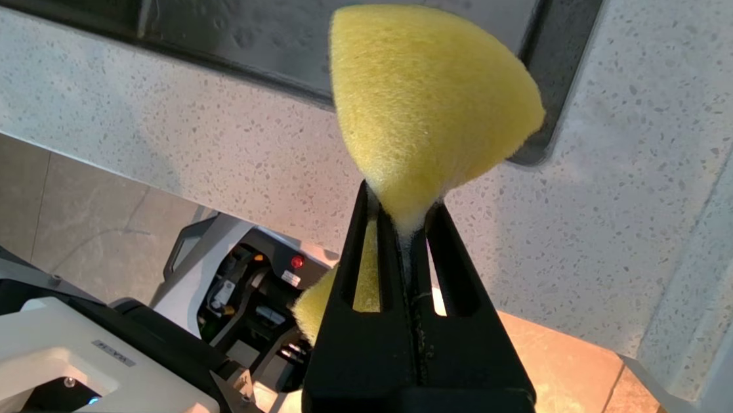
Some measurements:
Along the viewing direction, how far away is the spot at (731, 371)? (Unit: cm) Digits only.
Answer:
24.2
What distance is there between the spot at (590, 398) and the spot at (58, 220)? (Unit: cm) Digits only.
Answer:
177.8
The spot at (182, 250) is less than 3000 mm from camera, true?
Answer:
yes
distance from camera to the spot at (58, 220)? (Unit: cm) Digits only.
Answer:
141.7
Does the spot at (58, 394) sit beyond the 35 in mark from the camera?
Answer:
no
